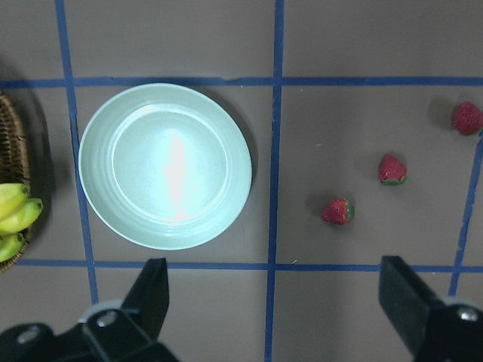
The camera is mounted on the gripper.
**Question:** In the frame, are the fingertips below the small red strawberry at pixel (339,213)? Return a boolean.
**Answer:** True.

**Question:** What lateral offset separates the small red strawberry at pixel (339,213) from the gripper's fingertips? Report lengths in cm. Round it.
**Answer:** The lateral move that lines the hand up with the small red strawberry at pixel (339,213) is 9 centimetres right.

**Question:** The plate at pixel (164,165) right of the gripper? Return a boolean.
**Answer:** False

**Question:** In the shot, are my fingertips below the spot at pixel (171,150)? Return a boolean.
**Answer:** True.

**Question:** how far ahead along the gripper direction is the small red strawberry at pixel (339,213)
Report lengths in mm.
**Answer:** Only counting the approach direction, the small red strawberry at pixel (339,213) is forward of the fingertip plane by 250 millimetres.

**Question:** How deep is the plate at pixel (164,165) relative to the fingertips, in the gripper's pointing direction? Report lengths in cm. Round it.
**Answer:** Along the gripper's pointing direction, the plate at pixel (164,165) lies ahead of the fingertips by 27 centimetres.

